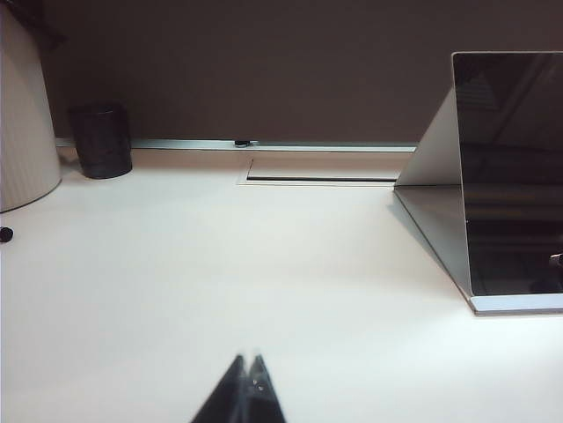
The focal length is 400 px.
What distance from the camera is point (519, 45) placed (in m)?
0.597

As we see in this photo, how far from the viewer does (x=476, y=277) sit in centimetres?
35.3

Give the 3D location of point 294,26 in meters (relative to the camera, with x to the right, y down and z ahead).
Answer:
(0.008, -0.273, 0.591)

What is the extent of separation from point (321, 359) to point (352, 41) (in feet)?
1.573

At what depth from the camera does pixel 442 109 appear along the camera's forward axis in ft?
1.306

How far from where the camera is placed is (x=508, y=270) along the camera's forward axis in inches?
14.04

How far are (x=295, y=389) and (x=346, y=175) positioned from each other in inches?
15.01

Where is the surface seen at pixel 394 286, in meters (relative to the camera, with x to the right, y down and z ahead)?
(0.097, 0.068, 0.369)

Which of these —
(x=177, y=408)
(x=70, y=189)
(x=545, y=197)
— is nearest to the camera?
(x=177, y=408)

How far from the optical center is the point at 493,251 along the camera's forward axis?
35.9cm

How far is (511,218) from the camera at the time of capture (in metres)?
0.366

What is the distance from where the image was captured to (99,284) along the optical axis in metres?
0.372

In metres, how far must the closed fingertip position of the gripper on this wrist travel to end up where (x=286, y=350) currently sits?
0.218

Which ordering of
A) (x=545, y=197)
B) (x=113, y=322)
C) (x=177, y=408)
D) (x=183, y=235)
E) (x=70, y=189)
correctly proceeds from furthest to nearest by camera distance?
1. (x=70, y=189)
2. (x=183, y=235)
3. (x=545, y=197)
4. (x=113, y=322)
5. (x=177, y=408)

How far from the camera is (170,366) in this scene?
289 mm

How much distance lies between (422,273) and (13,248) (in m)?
0.424

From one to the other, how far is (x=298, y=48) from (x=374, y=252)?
13.86 inches

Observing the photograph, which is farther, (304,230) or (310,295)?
(304,230)

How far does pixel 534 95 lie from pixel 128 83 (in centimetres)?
56.1

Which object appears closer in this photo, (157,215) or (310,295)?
(310,295)

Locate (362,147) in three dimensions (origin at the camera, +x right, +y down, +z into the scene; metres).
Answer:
(0.127, -0.112, 0.686)

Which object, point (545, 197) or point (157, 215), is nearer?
point (545, 197)

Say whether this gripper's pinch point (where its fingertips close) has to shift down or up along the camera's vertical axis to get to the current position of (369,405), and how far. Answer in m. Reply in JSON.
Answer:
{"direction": "down", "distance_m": 0.088}

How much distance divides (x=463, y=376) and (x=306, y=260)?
17.6 centimetres

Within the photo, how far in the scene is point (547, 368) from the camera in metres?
0.287

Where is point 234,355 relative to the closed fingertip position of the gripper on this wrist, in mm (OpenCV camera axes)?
(-31, 68, 203)

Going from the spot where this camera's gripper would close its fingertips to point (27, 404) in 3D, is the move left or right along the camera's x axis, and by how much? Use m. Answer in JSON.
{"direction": "left", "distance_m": 0.162}
